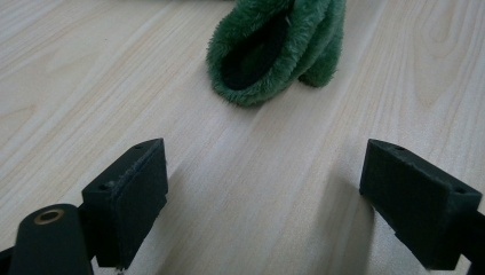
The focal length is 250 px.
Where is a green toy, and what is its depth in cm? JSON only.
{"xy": [275, 45], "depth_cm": 10.3}
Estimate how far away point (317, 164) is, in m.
0.11
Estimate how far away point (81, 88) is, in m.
0.13
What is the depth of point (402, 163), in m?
0.07
